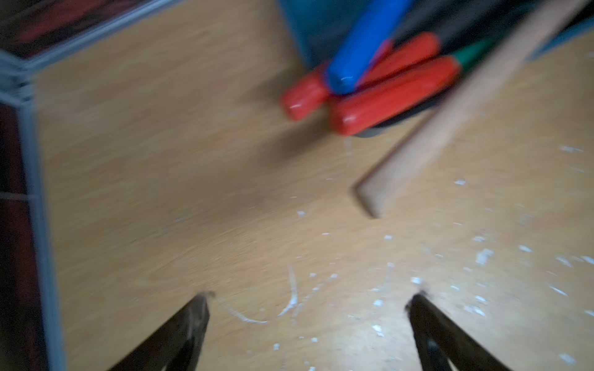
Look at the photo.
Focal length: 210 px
Operator: Should the hand be moved left or right to match up with the handle at (x=388, y=178)?
Robot: Right, no doubt.
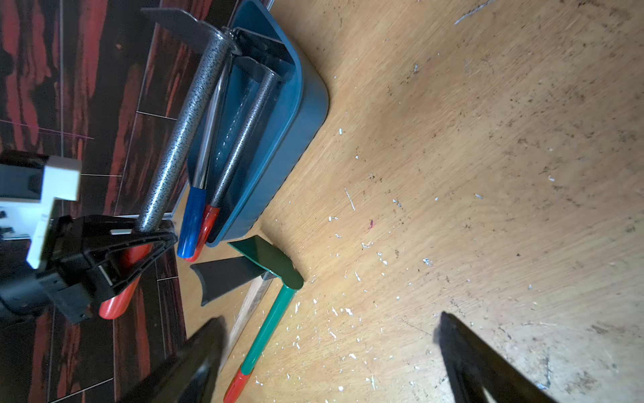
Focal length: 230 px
Operator: Should the hand be moved left or right to match up with the handle at (x=193, y=214)?
Robot: Left, no doubt.
